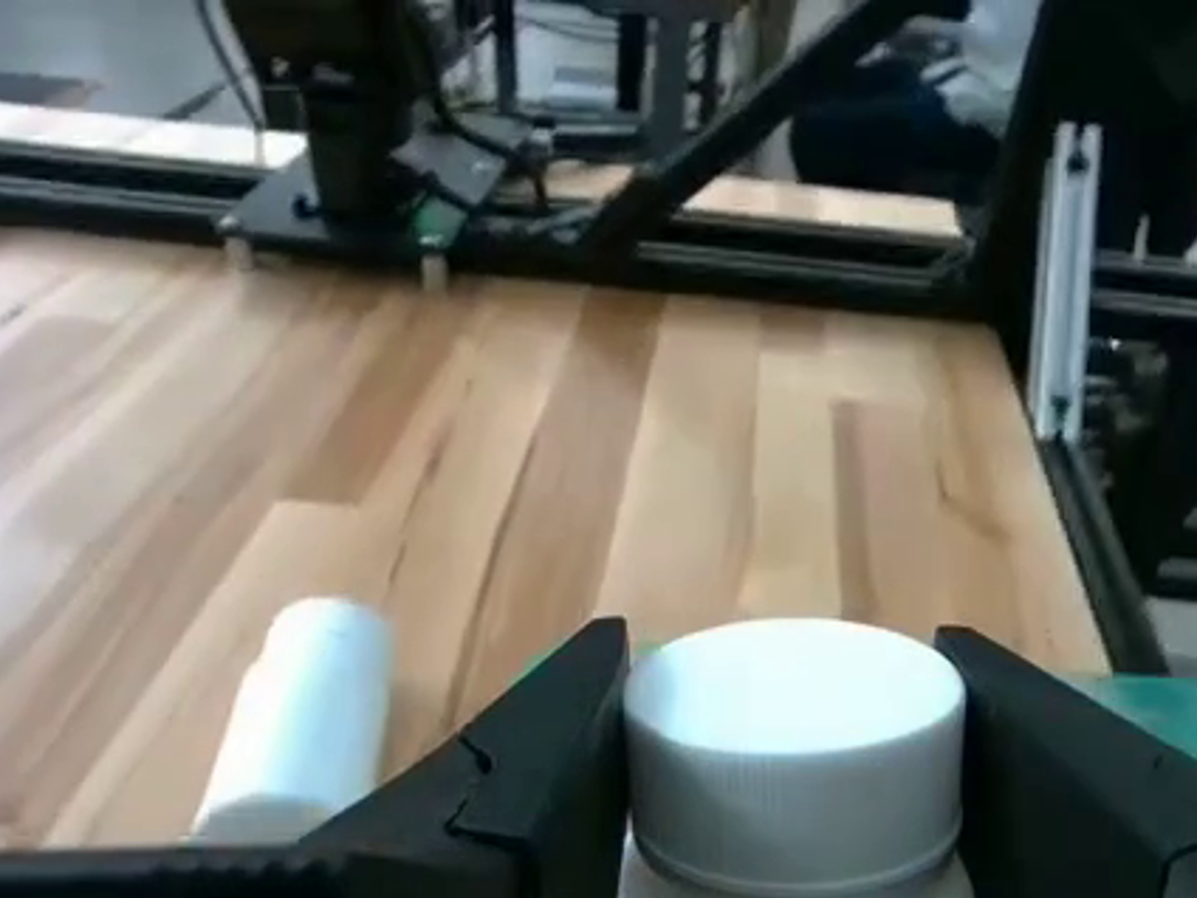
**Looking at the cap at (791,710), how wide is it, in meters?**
~0.031 m

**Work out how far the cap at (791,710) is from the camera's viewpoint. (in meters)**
~0.087 m

